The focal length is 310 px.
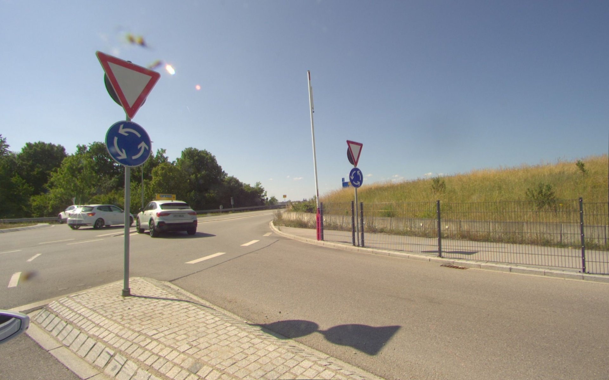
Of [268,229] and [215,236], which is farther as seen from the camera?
[268,229]

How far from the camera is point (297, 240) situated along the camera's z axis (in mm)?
11638

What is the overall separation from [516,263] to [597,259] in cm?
254

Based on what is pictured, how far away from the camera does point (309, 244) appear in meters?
10.4

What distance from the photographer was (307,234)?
13.5 metres

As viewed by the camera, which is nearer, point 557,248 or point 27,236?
point 557,248

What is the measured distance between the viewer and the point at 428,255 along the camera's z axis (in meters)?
7.68

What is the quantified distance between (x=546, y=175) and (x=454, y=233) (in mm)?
10938

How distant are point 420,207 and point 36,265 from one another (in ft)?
52.8

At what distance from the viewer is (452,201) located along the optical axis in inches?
687

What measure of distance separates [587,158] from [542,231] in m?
14.5

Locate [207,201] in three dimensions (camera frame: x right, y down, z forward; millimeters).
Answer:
(-18731, 1118, 60056)

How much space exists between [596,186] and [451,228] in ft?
27.1

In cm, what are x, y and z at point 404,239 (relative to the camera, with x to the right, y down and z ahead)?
(379, 160, 1187)

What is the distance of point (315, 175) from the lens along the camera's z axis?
1102 centimetres

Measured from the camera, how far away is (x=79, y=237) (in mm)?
13108

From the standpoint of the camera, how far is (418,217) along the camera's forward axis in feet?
48.1

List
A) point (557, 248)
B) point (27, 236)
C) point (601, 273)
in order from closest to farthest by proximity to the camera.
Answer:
point (601, 273) → point (557, 248) → point (27, 236)

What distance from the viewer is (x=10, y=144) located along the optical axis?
57.3m

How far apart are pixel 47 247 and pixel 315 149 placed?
30.9ft

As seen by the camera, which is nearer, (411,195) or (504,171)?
(411,195)

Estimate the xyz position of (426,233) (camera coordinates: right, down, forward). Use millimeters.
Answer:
(4954, 1477, 12644)

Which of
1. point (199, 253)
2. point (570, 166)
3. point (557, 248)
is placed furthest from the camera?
point (570, 166)
